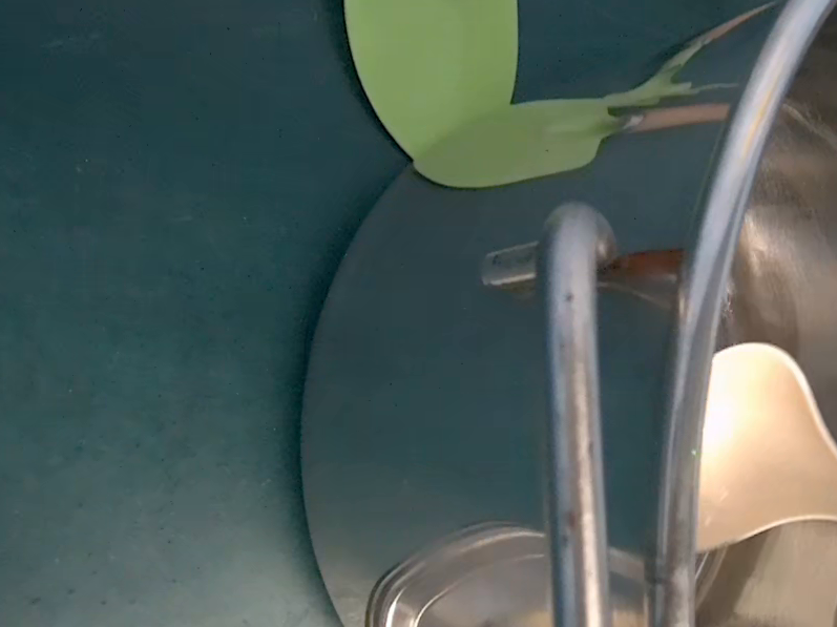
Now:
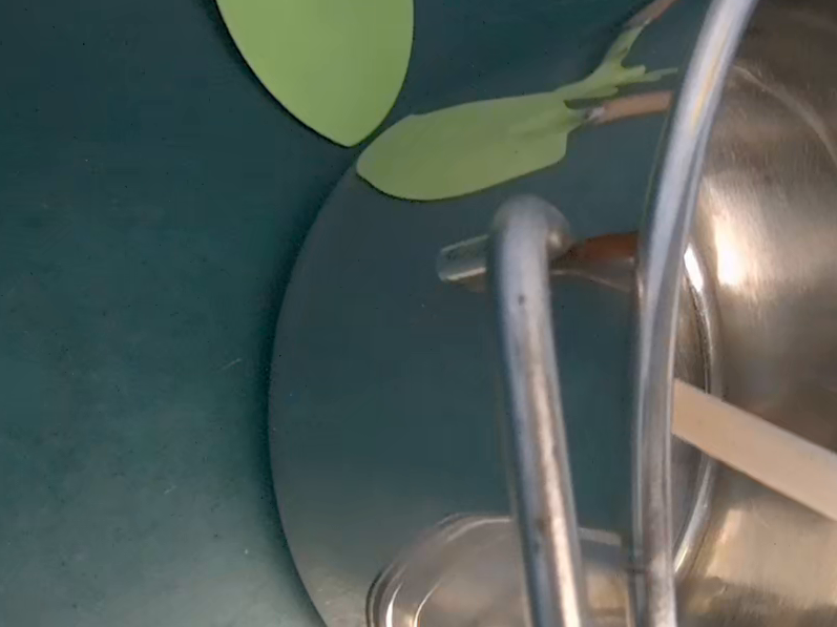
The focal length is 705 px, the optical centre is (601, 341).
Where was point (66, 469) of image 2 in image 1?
[180, 455]
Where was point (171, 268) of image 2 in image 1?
[286, 281]
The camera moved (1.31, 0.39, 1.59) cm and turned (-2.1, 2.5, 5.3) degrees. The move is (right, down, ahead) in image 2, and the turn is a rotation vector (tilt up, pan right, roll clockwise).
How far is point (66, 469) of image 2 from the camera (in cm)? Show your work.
Same point in image 1: (180, 455)
Lens distortion: small, but non-square pixels can throw off triangulation
Depth: about 19.1 cm
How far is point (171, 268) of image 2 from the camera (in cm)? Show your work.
Same point in image 1: (286, 281)
Lens distortion: small
With the camera's turn undone = (286, 281) rotated by (2.1, -2.5, -5.3) degrees = (242, 285)
Parallax in x = 242 - 171 = 71 px
Pixels from centre = 242 - 601 = -359 px
Depth = (focal length * move right - pixels from centre * move ahead) / parallax = (705 * 1.31 - (-359) * 1.59) / 71 = (923.55 - (-570.81)) / 71 = 1494.36 / 71 = 21.0 cm
